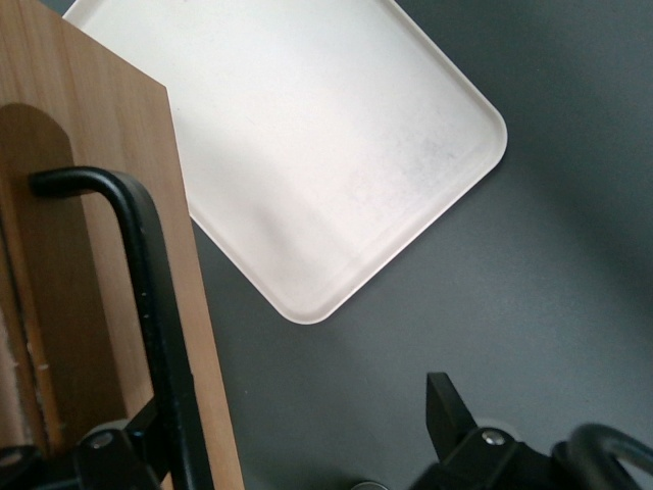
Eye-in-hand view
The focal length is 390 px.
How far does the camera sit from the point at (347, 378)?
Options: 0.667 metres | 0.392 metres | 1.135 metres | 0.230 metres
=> 0.392 metres
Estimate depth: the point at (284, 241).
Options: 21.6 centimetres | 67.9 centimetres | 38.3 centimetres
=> 38.3 centimetres
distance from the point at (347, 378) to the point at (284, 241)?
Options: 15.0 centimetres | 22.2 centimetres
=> 15.0 centimetres
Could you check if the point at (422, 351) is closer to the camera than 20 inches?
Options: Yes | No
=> Yes
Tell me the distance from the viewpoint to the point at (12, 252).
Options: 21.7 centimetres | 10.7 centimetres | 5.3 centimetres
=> 10.7 centimetres
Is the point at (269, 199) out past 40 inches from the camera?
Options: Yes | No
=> No
